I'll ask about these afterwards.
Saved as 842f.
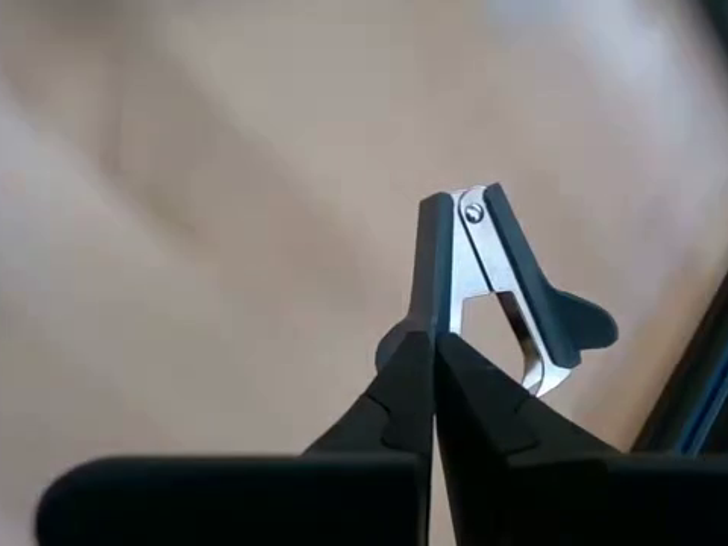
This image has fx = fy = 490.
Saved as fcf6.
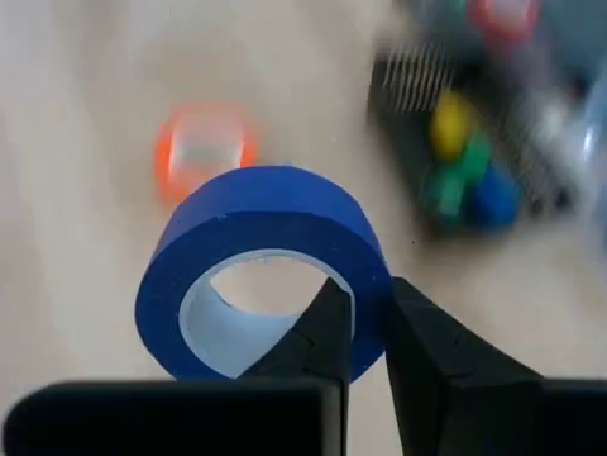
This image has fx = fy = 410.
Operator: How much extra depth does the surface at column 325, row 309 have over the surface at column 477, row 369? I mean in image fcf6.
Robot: 2.4cm farther.
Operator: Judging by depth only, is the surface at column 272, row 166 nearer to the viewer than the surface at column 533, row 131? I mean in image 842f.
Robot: yes
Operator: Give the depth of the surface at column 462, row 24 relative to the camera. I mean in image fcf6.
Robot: I'd estimate 34.5cm.
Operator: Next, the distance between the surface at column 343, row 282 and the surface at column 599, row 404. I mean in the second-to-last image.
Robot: ~15.9cm
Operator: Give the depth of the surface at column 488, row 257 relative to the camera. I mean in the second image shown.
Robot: I'd estimate 28.5cm.
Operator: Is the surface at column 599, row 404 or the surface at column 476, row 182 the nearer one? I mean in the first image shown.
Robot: The surface at column 476, row 182 is nearer the lens.
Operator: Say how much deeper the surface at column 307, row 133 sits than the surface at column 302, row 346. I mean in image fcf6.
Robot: Roughly 22.8cm farther from the camera.
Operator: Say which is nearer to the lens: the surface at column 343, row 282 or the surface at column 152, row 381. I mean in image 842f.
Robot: It's the surface at column 152, row 381.
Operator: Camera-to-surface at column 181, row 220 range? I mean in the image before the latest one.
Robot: It's about 16.8cm away.
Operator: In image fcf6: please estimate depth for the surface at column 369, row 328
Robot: It's roughly 9.6cm from the lens.
